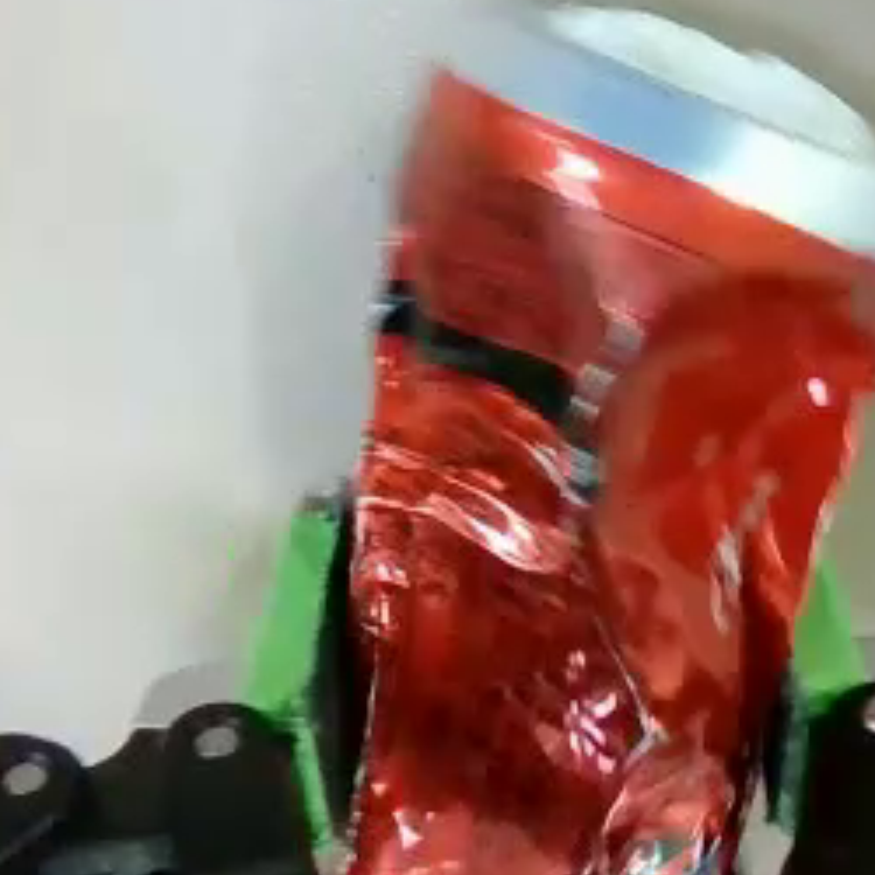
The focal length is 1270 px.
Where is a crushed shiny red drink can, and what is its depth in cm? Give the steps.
Pixel: (666, 260)
Endpoints: (365, 449), (798, 598)
Span in the image = √((798 − 365)² + (598 − 449)²) = 458 px
Actual span ≈ 4.6 cm
Distance = focal length × actual span / span in the image = 1270 × 4.6 / 458 = 12.8 cm
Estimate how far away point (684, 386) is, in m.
0.12
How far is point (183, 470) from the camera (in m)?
0.15
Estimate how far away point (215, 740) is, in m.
0.11
